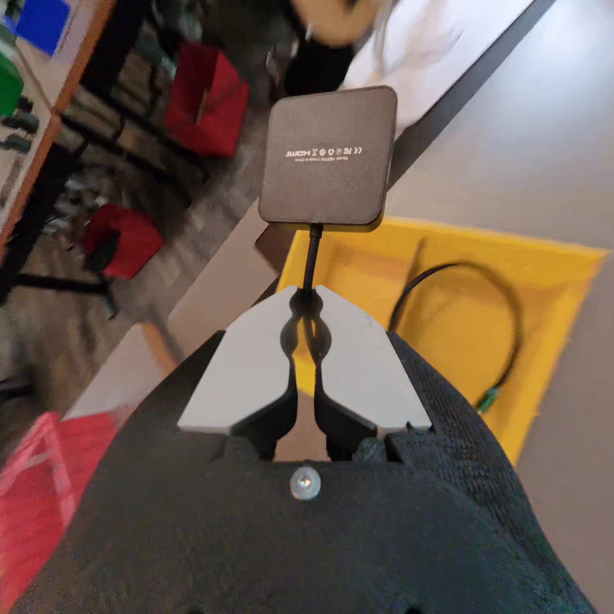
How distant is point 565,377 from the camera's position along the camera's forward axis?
0.279m

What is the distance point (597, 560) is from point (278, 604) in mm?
418

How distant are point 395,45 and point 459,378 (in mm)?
493

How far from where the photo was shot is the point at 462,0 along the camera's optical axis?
350mm

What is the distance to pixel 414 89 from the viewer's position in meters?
0.375

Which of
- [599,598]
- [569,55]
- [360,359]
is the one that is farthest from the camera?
[569,55]

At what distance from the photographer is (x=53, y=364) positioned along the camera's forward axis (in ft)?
7.539

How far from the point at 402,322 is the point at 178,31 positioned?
7.658 feet

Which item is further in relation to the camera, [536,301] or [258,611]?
[536,301]

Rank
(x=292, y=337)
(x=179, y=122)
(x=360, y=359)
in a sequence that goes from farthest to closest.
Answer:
(x=179, y=122) > (x=292, y=337) > (x=360, y=359)

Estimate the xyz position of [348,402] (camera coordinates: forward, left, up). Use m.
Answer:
(0.070, -0.011, -0.026)

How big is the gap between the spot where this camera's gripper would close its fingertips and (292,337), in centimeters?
4.4

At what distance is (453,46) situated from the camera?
0.355 metres

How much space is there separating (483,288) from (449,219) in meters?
0.101

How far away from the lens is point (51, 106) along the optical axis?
0.989m

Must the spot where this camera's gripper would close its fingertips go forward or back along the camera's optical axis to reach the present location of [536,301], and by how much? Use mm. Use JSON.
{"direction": "forward", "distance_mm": 148}

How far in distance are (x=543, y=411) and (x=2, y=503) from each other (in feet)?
3.067

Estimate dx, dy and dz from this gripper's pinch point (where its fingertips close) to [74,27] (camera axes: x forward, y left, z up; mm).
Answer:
(801, 854, 1017)

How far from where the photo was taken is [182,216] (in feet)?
5.620

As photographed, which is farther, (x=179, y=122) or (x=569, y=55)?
(x=179, y=122)

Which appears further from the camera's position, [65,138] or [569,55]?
[65,138]

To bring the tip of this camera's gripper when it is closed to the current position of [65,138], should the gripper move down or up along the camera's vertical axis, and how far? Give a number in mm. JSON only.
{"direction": "up", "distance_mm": 1742}

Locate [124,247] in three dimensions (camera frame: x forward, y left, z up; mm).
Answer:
(1625, 1149, 378)

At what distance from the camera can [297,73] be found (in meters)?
1.282

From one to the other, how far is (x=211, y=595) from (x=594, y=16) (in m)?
0.566

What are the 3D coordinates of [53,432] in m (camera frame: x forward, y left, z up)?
(0.436, 0.430, -0.213)

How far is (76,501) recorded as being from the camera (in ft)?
1.281
